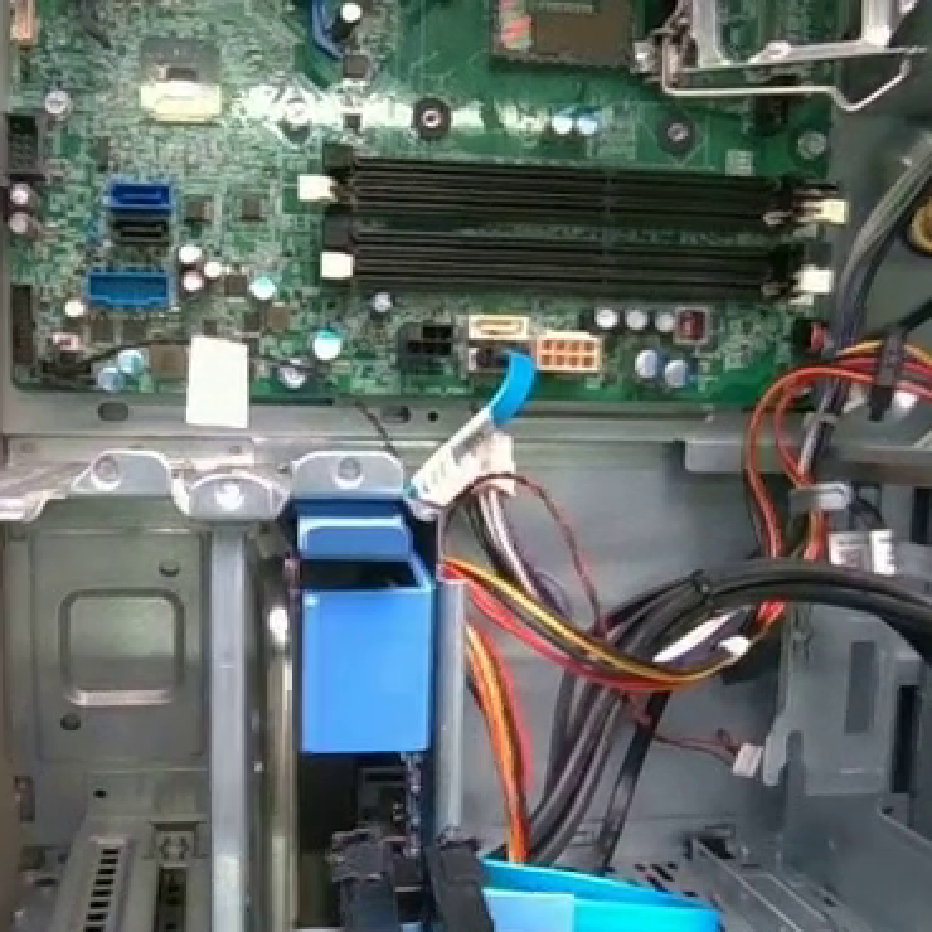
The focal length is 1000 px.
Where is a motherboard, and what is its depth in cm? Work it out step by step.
Pixel: (358, 142)
Edge pixels: (6, 147), (827, 156)
Span in the image = sqrt((827 - 6)^2 + (156 - 147)^2) = 821 px
Real span ≈ 24.8 cm
Distance from the camera = focal length * real span / span in the image = 1000 * 24.8 / 821 = 30.2 cm
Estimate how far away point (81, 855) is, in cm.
29.3
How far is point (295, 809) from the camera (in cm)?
16.6
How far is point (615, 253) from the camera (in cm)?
30.1
